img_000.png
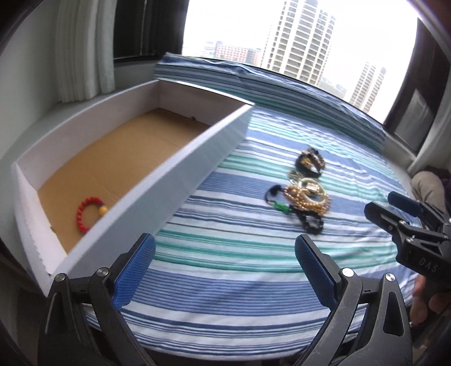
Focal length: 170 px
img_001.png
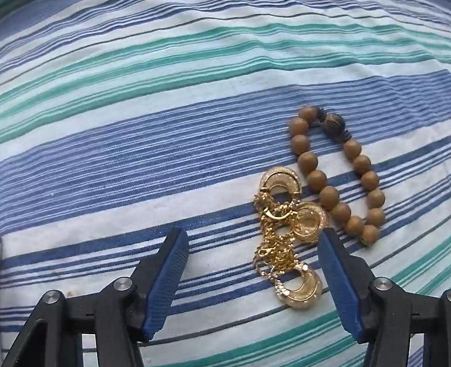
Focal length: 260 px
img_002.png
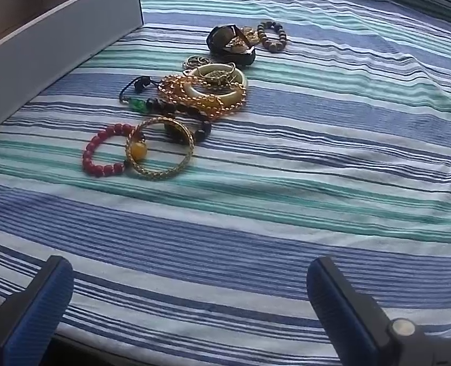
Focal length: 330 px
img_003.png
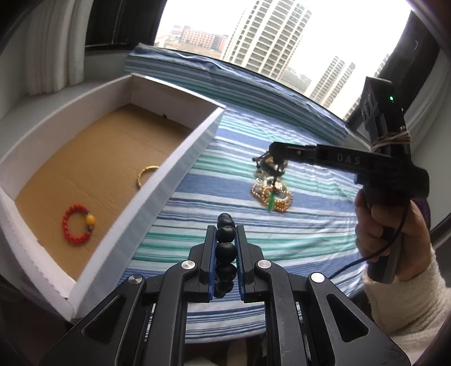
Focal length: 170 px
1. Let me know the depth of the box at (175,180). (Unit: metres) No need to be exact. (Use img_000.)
0.22
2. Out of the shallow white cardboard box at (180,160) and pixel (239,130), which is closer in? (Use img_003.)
shallow white cardboard box at (180,160)
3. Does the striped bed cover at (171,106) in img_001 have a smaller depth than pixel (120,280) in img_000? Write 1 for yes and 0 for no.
0
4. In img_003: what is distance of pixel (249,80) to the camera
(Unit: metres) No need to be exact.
0.62
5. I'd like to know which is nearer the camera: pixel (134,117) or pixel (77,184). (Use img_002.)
pixel (77,184)
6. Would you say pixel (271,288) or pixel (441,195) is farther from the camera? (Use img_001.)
pixel (441,195)
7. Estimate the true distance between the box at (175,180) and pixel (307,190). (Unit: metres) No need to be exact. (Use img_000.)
0.27
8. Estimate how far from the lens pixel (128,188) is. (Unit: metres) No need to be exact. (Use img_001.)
0.14
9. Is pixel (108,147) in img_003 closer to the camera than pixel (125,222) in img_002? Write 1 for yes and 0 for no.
0
